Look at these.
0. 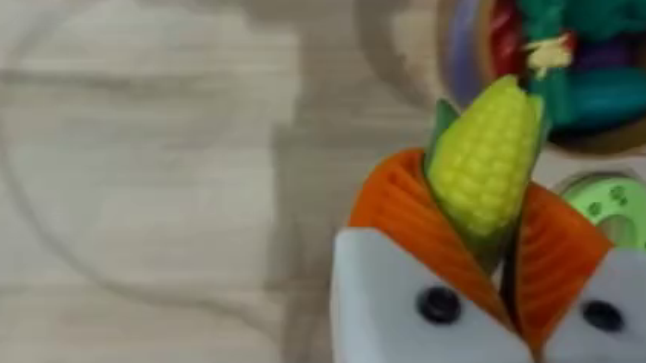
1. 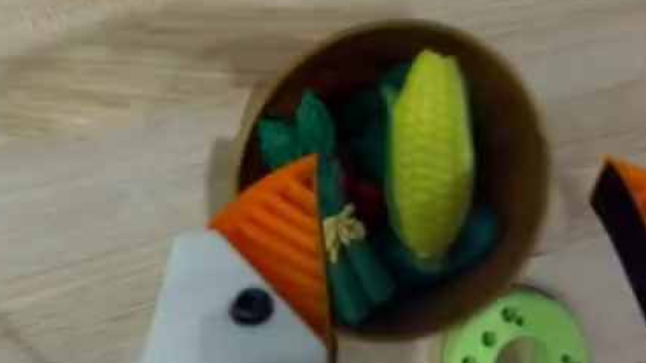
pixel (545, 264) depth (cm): 35.8
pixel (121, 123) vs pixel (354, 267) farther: pixel (121, 123)
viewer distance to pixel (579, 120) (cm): 36.8
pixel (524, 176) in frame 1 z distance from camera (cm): 27.5
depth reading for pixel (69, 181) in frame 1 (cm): 31.8
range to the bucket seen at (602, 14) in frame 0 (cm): 34.0
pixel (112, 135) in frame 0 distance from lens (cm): 37.4
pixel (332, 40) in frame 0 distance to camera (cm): 38.9
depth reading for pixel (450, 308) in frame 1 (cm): 27.6
